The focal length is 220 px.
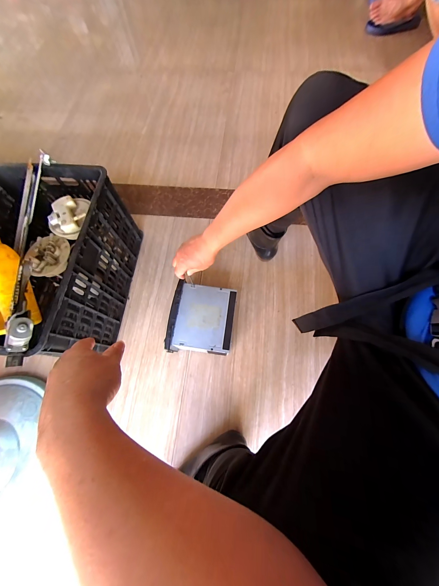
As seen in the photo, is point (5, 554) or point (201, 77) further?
point (201, 77)

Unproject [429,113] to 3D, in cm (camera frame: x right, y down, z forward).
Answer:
(17.5, -15.0, 18.4)

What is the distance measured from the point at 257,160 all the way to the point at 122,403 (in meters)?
1.039

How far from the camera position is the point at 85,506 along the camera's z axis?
13.5cm

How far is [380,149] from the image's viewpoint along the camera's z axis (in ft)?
0.742

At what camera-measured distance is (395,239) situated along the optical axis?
319 mm

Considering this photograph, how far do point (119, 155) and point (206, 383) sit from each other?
1.052m

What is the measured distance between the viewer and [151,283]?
785mm

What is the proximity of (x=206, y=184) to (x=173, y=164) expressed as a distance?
0.172 m

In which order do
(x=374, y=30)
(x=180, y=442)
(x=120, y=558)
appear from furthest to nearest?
(x=374, y=30) → (x=180, y=442) → (x=120, y=558)

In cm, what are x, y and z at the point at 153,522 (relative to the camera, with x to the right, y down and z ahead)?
(-3.8, 13.3, 12.8)

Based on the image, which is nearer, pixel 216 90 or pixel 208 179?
pixel 208 179

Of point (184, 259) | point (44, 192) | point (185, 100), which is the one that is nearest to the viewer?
point (184, 259)

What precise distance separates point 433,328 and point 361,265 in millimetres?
120

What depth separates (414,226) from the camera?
30.8cm

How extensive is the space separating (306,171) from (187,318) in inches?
17.70

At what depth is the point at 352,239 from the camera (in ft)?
1.137

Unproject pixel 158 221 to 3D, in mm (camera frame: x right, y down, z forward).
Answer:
(-242, -286, 878)

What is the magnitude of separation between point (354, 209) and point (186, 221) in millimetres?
636

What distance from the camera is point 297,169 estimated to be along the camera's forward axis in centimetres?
29.4

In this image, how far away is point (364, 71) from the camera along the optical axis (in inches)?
46.91

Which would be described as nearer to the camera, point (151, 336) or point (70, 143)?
point (151, 336)

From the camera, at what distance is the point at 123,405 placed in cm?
65.7
